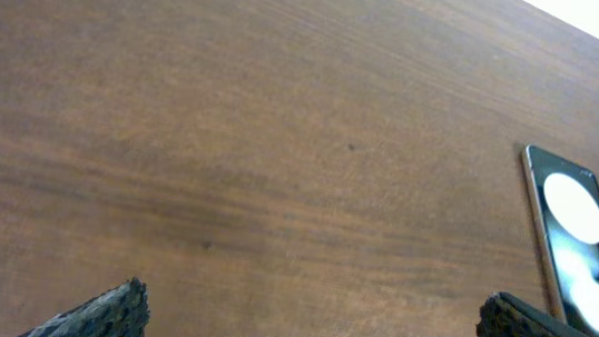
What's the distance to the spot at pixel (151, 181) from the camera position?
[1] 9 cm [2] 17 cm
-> 2
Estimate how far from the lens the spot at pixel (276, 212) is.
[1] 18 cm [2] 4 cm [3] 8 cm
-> 1
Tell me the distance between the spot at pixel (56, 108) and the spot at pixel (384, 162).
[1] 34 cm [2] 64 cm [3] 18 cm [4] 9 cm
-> 3
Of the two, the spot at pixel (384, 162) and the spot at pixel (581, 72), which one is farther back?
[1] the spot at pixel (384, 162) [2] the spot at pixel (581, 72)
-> 2
